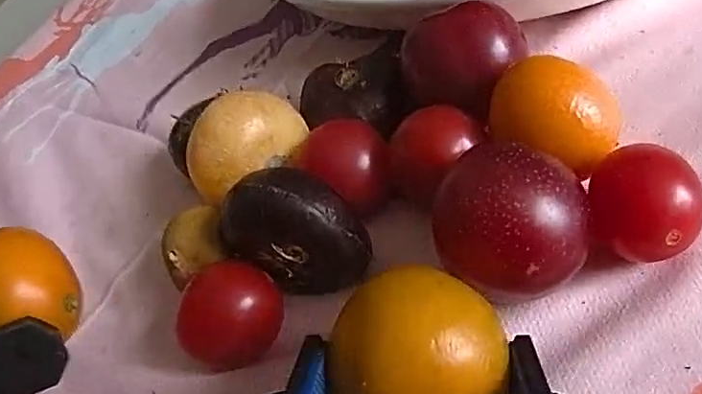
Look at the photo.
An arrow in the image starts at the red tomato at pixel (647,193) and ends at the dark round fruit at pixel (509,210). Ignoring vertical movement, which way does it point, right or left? left
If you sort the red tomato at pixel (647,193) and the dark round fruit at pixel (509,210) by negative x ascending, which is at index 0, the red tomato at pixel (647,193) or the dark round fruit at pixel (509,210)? the red tomato
